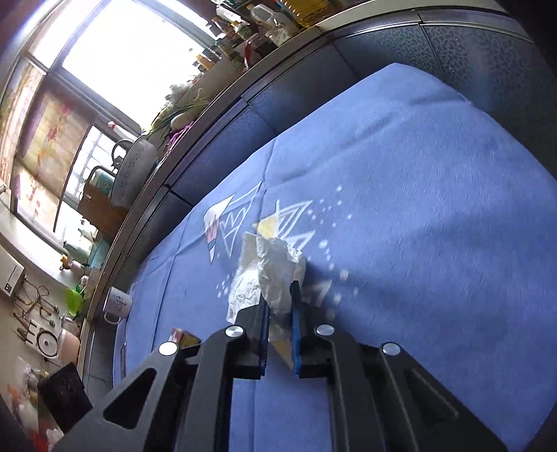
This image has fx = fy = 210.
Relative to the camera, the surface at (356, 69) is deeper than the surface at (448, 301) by 44.5 centimetres.
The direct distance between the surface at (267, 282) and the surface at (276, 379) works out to 9.2 centimetres.
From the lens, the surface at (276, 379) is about 13.9 centimetres away.
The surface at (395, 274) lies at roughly 11.0 centimetres from the camera.
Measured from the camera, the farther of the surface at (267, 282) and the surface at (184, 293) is the surface at (184, 293).
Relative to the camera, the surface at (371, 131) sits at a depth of 17.6 centimetres.
